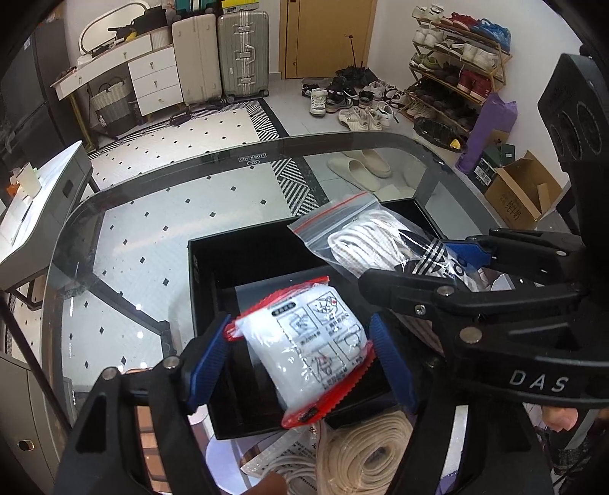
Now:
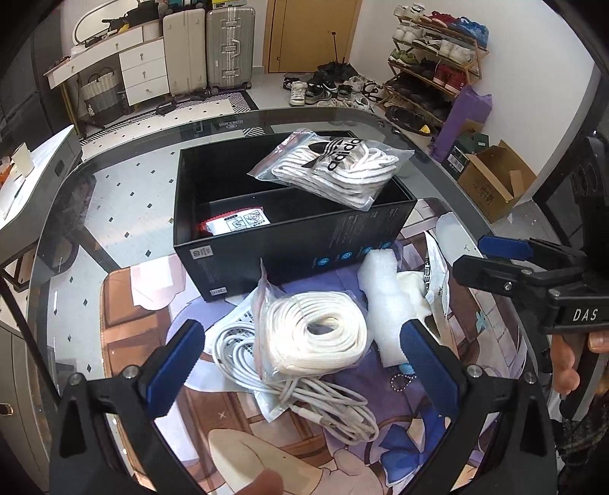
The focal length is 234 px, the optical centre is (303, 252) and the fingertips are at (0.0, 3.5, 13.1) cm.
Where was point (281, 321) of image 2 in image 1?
[337, 464]
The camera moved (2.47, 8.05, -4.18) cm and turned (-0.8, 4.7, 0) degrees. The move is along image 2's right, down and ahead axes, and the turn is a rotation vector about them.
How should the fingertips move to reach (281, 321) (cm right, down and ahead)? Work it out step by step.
In image 1: (337, 464)
Lens distortion: too large to triangulate
Estimated depth ≈ 13.7 cm
Right of the camera ≈ -1.3 cm
Down from the camera ≈ 4.2 cm
From the fingertips = (right, down, depth) − fingertips = (-1.3, 4.2, 13.7) − (0.0, 3.5, 13.1) = (-1.3, 0.7, 0.6) cm
Is that point where the fingertips would close? yes
